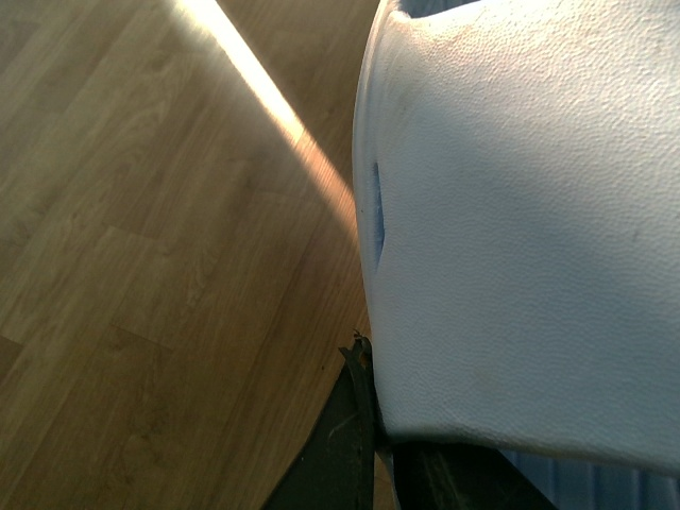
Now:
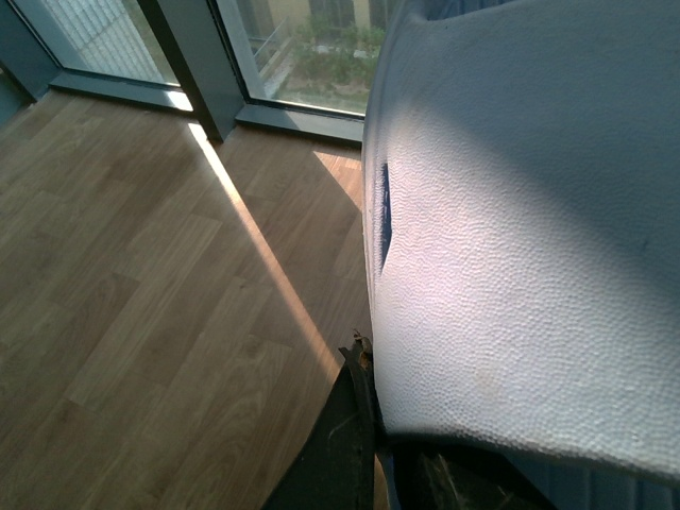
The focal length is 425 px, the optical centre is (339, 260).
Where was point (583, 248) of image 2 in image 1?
moved
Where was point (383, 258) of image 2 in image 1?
moved
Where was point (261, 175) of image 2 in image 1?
hidden
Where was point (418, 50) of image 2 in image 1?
moved
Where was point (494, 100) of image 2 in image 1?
moved
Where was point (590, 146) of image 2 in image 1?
moved
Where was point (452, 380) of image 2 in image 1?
moved
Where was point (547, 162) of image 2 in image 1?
moved
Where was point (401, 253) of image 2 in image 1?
moved
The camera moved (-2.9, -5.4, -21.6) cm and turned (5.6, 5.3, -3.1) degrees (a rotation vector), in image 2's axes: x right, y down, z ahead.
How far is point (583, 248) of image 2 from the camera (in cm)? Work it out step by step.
In image 1: it moved, so can't triangulate
Estimated depth ≈ 6.0 cm
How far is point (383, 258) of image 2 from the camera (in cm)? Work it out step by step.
In image 1: it moved, so can't triangulate
Estimated depth ≈ 8.2 cm
